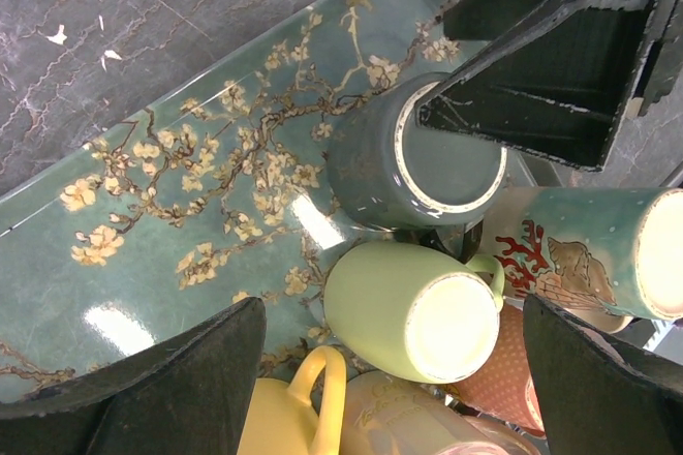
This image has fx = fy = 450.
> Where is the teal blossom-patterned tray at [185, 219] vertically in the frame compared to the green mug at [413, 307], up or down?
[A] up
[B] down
A
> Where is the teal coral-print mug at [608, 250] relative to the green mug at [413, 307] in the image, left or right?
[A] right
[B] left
A
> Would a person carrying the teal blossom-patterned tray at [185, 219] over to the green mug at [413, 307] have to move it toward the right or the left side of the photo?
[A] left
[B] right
B
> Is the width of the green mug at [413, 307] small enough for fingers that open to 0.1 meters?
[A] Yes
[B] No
A
